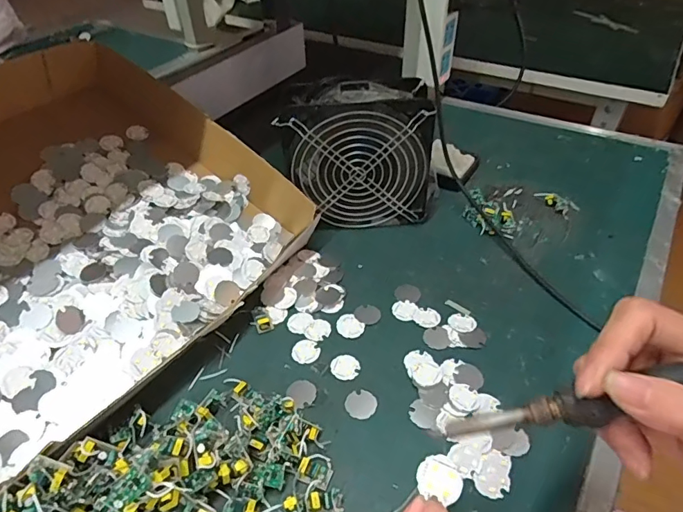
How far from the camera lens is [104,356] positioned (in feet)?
1.289

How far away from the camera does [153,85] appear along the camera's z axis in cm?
53.2

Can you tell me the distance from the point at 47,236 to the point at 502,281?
1.464 ft

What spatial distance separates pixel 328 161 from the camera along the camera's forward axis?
0.479 metres

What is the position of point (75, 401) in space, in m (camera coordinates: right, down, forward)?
(-0.212, 0.116, 0.372)

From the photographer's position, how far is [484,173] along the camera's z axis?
61.8 centimetres

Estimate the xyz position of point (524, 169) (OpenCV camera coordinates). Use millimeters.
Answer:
(239, -112, 622)

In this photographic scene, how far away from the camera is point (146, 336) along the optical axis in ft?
1.333

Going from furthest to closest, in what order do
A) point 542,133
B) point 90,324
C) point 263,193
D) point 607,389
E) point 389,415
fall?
point 542,133, point 263,193, point 90,324, point 389,415, point 607,389

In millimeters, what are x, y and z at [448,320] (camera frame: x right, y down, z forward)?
(99, 60, 440)

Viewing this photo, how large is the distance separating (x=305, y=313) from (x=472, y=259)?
18.5 cm

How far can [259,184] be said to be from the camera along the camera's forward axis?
0.522 m

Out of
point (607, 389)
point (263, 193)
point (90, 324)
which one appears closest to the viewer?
point (607, 389)

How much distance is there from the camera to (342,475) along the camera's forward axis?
341 mm

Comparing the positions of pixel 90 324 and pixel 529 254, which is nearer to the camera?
pixel 90 324

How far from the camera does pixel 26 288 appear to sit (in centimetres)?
41.5

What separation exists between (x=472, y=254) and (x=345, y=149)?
17.3 centimetres

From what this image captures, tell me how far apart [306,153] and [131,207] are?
0.192m

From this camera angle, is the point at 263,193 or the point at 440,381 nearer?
the point at 440,381

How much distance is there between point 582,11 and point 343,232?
2.925ft

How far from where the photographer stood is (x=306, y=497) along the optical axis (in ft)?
1.045

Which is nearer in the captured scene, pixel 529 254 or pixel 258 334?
pixel 258 334

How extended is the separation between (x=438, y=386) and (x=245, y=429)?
0.514 ft
